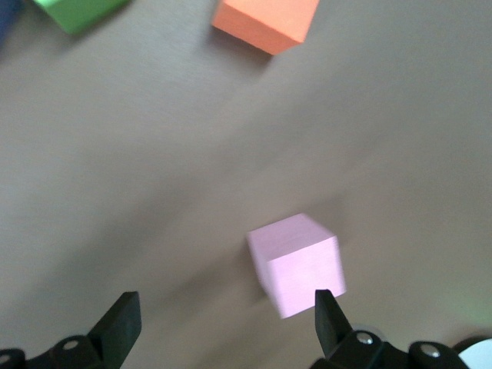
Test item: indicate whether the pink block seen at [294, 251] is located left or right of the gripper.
Right, I think.
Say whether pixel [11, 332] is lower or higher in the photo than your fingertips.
Pixel [11, 332] is lower in the photo.
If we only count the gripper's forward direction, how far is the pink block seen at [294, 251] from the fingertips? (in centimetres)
Around 7.7 centimetres to go.
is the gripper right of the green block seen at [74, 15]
Yes.
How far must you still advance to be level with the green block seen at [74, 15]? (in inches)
Around 1.9 inches forward.
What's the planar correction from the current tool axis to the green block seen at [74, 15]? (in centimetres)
It's 10.2 centimetres left and 16.6 centimetres up.
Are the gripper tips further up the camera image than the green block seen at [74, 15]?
No.
